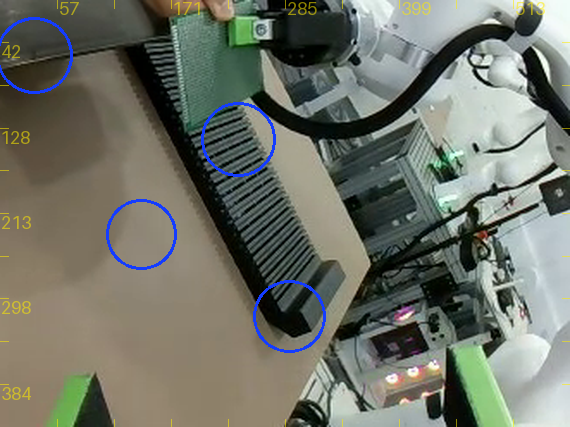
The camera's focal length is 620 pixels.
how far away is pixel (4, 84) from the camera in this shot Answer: 512 mm.
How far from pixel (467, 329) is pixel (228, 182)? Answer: 2290 mm.
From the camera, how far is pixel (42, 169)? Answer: 517 mm.
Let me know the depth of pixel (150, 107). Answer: 708 mm.
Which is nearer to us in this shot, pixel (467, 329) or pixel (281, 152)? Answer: Pixel (281, 152).
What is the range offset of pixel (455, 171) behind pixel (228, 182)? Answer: 2124 mm.
